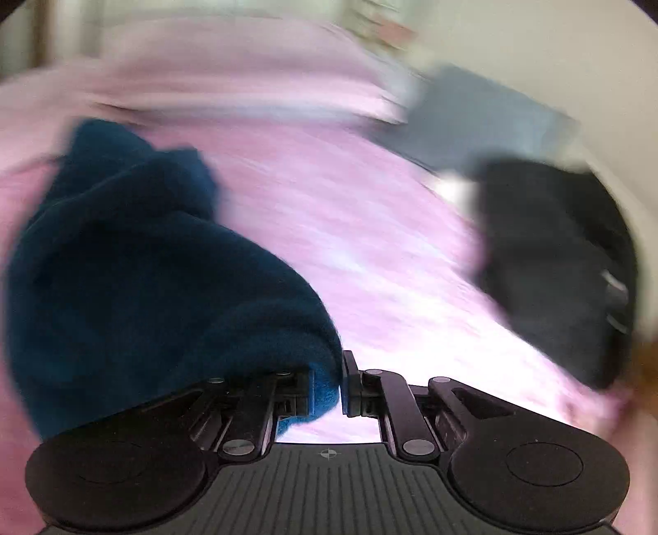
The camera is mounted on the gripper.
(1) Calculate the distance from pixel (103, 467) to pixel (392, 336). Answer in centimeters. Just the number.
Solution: 28.8
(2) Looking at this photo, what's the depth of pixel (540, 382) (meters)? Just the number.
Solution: 0.294
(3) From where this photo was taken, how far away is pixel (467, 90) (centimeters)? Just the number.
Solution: 57.6
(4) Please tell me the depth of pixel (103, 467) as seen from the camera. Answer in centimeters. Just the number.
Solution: 4.1
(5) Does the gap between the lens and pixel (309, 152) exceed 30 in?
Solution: no
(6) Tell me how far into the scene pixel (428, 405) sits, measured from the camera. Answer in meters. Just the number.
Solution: 0.083
